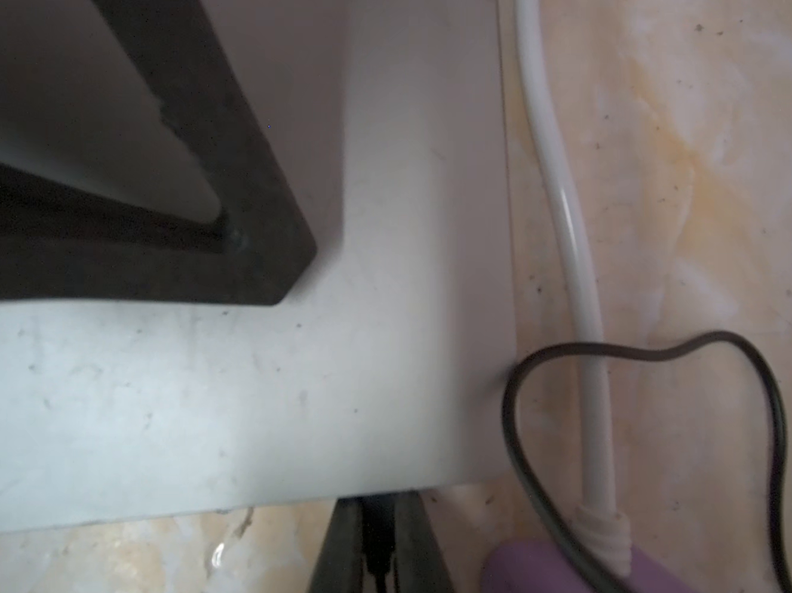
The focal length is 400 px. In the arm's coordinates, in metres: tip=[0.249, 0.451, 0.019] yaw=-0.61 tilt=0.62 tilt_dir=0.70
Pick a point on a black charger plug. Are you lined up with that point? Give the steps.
Black charger plug: at (377, 536)
Going straight down, the gripper lands at: (375, 530)
Error right in the image ≈ 0.000 m
Error up in the image ≈ 0.000 m
Image right, in the arm's axes = (cos(yaw), sin(yaw)) = (cos(-0.61), sin(-0.61)) = (0.820, -0.573)
Image up, in the arm's axes = (-sin(yaw), cos(yaw)) = (0.573, 0.820)
Move = error right × image right + error up × image up = 0.000 × (0.820, -0.573) + 0.000 × (0.573, 0.820) = (0.000, 0.000) m
New position = tip + move = (0.249, 0.451) + (0.000, 0.000) = (0.249, 0.451) m
Length of the move = √(0.000² + 0.000²) = 0.000 m
Lined up (within 0.02 m)? 0.000 < 0.02, so yes
